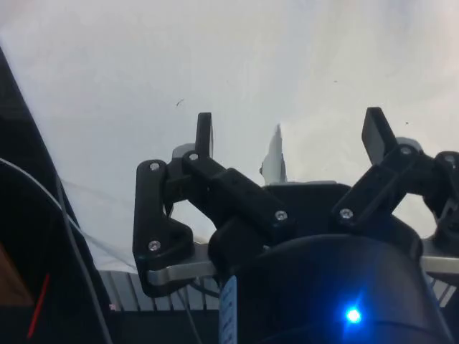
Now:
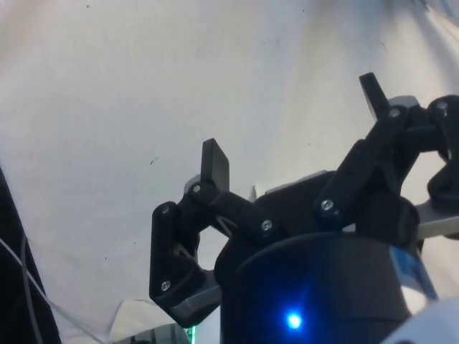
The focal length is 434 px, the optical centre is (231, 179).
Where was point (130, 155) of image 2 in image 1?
[156, 97]
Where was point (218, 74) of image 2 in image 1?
[243, 13]
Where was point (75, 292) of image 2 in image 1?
[108, 225]
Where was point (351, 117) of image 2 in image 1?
[378, 52]
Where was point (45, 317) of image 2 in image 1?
[81, 248]
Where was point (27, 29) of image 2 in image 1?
out of view
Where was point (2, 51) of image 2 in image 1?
out of view
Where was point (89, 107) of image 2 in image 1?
[113, 51]
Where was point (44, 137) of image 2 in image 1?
[70, 83]
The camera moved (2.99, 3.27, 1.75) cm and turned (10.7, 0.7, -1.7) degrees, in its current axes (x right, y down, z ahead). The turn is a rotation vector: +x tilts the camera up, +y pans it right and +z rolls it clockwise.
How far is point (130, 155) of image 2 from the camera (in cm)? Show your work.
Same point in image 1: (156, 97)
Lens distortion: small
Without the rotation = (156, 97) rotated by (-10.7, -0.7, 1.7) degrees = (153, 177)
Disparity in x = 153 - 130 = 23 px
Pixels from centre = 153 - 231 = -78 px
Depth = (focal length × move right - pixels from centre × move ahead) / disparity = (434 × 2.99 - (-78) × 1.75) / 23 = (1297.66 - (-136.5)) / 23 = 1434.16 / 23 = 62.4 cm
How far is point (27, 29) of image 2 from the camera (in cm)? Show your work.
Same point in image 1: out of view, so can't triangulate
Estimated depth ≈ 52.9 cm
